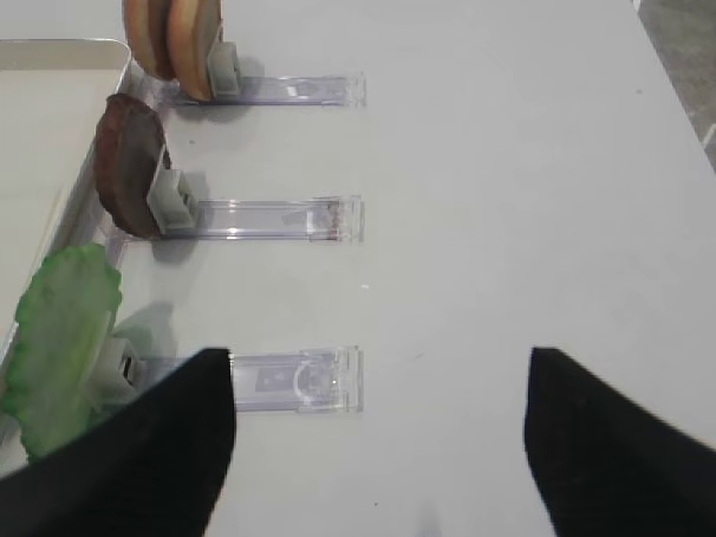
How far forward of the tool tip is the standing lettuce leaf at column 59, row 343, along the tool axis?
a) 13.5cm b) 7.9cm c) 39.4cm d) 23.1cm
a) 13.5cm
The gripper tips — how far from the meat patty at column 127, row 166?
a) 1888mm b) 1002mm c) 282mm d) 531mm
c) 282mm
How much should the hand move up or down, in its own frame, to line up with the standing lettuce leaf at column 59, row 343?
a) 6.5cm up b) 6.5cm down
b) 6.5cm down
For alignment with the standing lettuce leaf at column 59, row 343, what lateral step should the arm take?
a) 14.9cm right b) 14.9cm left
b) 14.9cm left
